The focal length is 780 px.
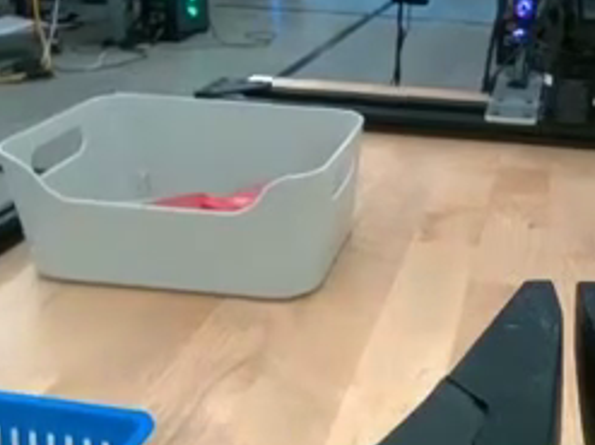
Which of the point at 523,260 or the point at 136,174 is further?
the point at 136,174

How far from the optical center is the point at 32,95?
11.231 feet

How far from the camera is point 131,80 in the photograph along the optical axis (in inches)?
139.51

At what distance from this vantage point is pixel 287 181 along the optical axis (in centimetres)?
46.7

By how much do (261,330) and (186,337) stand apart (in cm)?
4.2

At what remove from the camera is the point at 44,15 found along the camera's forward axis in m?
4.04

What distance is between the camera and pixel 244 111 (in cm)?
61.1

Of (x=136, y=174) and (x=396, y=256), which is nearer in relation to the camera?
(x=396, y=256)

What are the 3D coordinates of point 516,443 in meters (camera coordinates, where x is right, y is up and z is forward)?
(0.017, -0.018, 0.061)

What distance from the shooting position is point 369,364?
1.470 ft

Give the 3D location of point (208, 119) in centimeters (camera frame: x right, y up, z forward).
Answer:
(-6.4, 7.9, 62.2)

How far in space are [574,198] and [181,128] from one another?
0.32m

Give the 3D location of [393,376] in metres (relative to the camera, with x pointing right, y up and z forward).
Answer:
(0.054, -0.085, 0.435)

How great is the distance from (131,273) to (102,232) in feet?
0.10

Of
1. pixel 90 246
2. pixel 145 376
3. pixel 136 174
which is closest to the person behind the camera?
pixel 145 376

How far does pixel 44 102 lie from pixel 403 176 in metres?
2.86

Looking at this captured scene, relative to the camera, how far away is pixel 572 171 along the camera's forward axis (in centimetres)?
68.1

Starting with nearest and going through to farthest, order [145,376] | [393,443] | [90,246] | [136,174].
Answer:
[393,443], [145,376], [90,246], [136,174]

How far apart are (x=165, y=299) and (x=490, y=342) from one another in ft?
1.49

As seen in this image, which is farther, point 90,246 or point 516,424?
point 90,246

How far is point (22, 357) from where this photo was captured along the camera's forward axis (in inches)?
18.55

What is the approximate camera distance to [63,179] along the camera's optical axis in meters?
0.59
